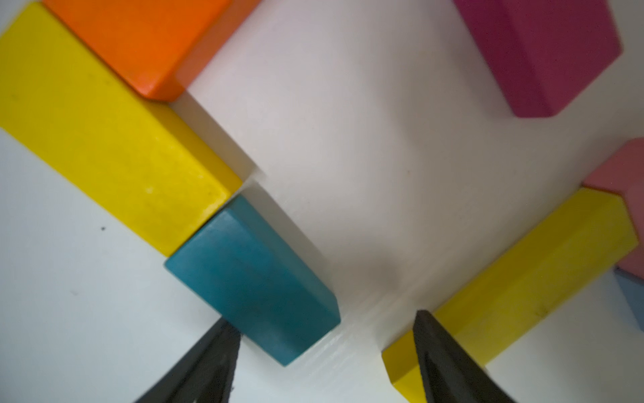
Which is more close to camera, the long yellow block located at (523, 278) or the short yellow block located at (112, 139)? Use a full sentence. From the camera's viewpoint, the closer of the long yellow block located at (523, 278) and the short yellow block located at (112, 139) is the short yellow block.
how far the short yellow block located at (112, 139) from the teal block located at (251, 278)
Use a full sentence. The vector from the short yellow block located at (112, 139) to the teal block located at (251, 278) has a length of 55 mm.
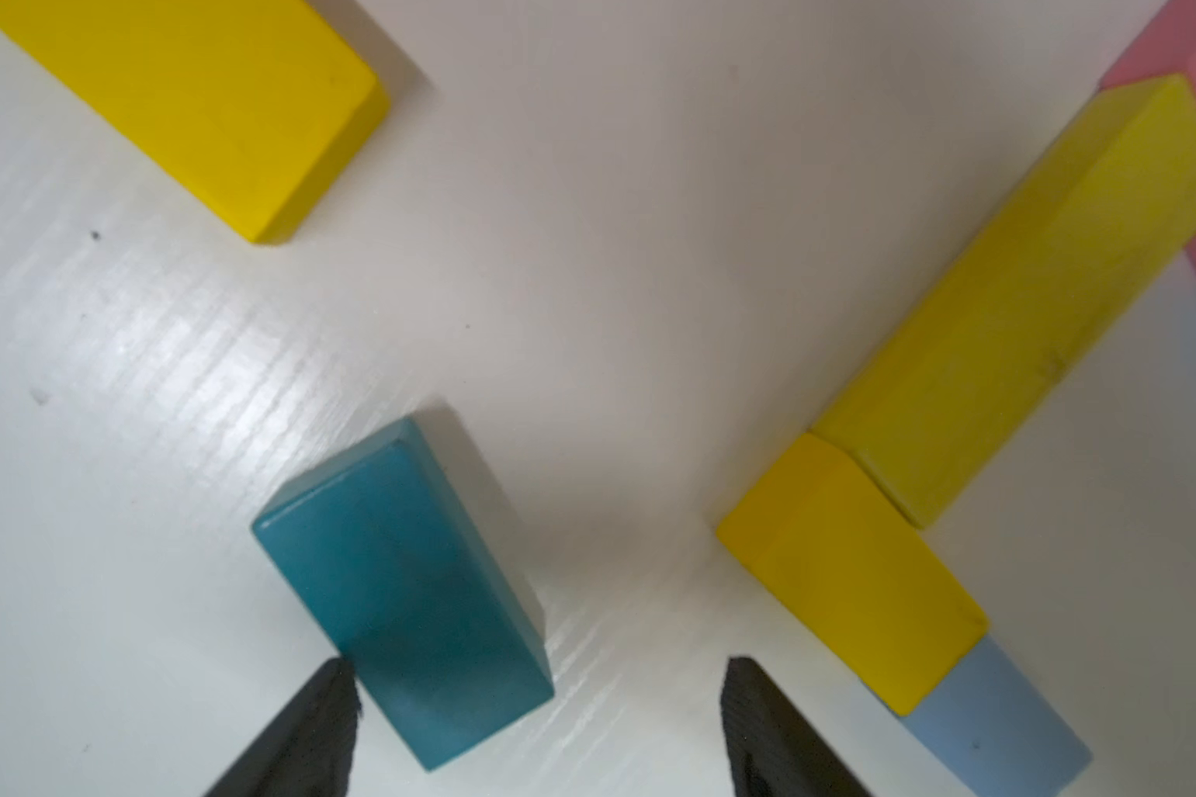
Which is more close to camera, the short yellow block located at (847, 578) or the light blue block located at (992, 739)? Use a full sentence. From the camera's viewpoint, the closer of the short yellow block located at (847, 578) and the light blue block located at (992, 739) is the short yellow block.
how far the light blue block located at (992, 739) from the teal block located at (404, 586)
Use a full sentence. The vector from the light blue block located at (992, 739) to the teal block located at (404, 586) has a length of 151 mm.
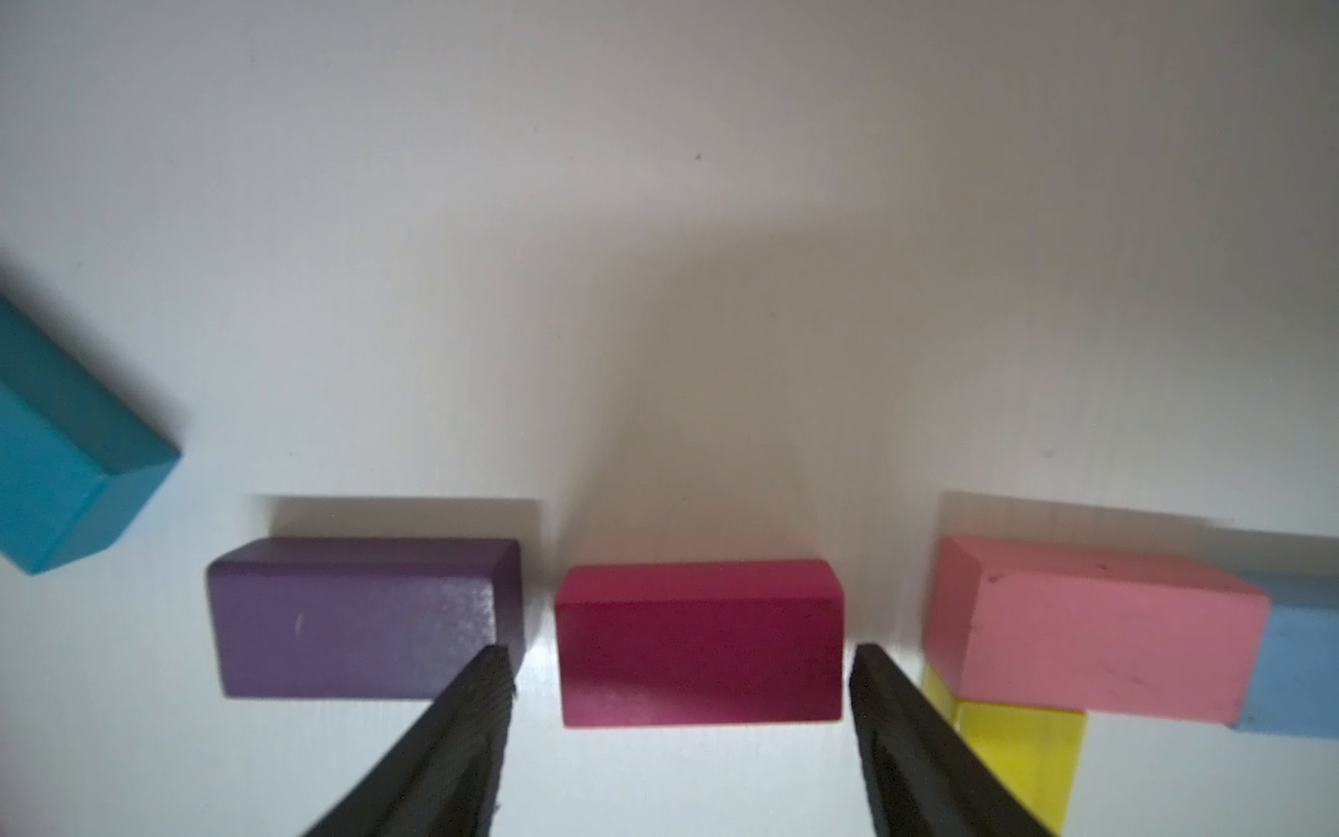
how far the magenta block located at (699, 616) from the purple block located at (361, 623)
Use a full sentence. The vector from the magenta block located at (699, 616) to the purple block located at (361, 623) has a length of 70 mm.
